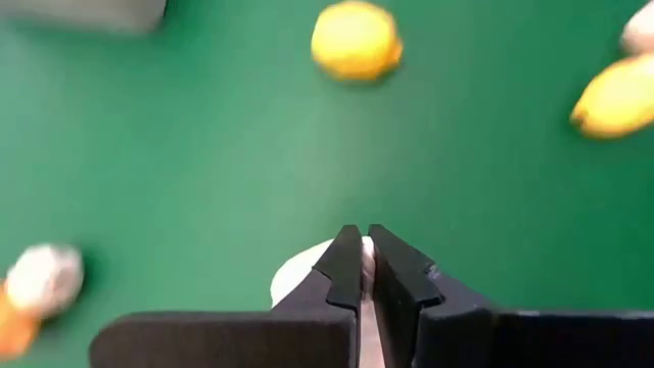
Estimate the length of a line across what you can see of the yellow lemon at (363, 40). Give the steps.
Actual size ≈ 6.7 cm
Opposite edges: (312, 40), (400, 40)
Size in the image = 400 - 312 = 88 px
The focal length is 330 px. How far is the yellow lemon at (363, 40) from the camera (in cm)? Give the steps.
Depth = focal length * actual size / size in the image = 330 * 6.7 / 88 = 25.1 cm
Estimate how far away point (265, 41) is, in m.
0.288
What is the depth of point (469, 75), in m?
0.277
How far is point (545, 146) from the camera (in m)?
0.269
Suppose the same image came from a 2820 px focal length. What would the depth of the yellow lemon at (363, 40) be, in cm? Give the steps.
Depth = focal length * actual size / size in the image = 2820 * 6.7 / 88 = 214.7 cm
